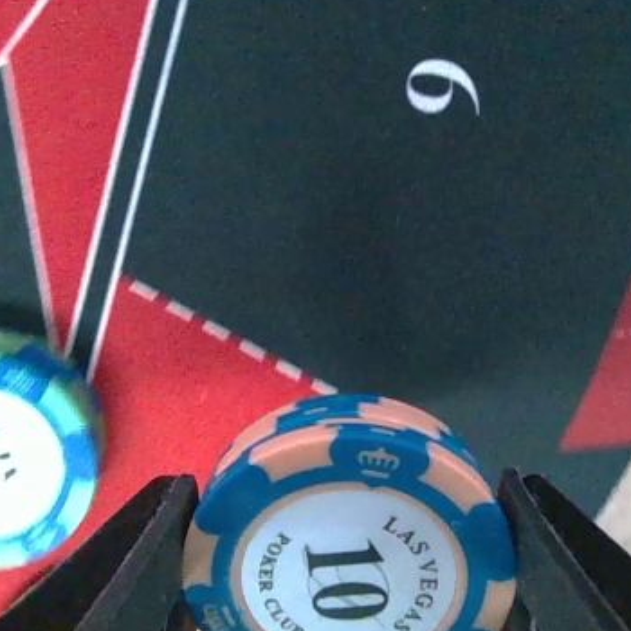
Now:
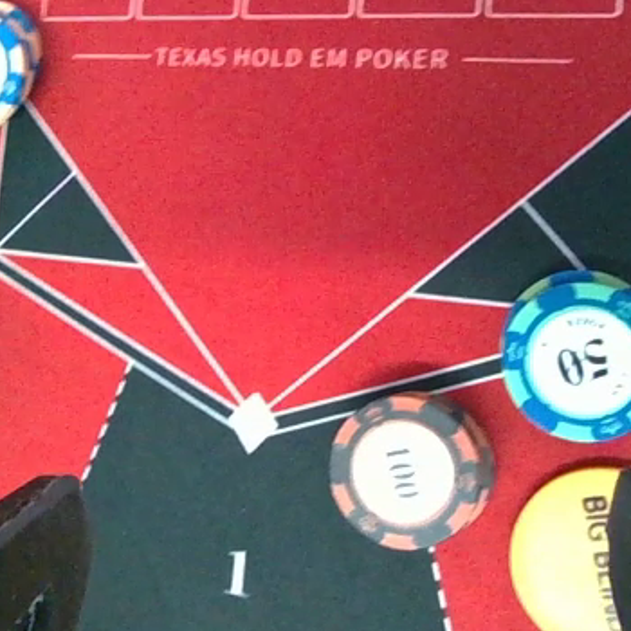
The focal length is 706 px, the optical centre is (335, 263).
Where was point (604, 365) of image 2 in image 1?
[11, 461]
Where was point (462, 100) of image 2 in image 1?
out of view
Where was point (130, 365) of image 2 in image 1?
out of view
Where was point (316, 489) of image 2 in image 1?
out of view
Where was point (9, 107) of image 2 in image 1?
out of view
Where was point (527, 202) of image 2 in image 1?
out of view
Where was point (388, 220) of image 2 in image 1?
out of view
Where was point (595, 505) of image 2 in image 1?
hidden
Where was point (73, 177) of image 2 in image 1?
out of view
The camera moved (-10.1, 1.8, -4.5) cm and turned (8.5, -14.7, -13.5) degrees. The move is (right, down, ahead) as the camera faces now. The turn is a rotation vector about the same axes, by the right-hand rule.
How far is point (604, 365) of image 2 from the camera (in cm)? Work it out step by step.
In image 1: (11, 461)
Lens distortion: small
With the camera's turn undone = (11, 461) rotated by (-8.5, 14.7, 13.5) degrees = (154, 497)
Parallax in x = 154 − 604 = -450 px
Pixels from centre = 154 − 335 = -181 px
Depth = (focal length × move right − pixels from centre × move ahead) ÷ parallax = (706 × (-10.1) − (-181) × (-4.5)) ÷ (-450) = (-7130.6 − 814.5) ÷ (-450) = -7945.1 ÷ (-450) = 17.7 cm
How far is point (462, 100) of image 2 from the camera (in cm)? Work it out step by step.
In image 1: out of view, so can't triangulate
Depth ≈ 19.8 cm
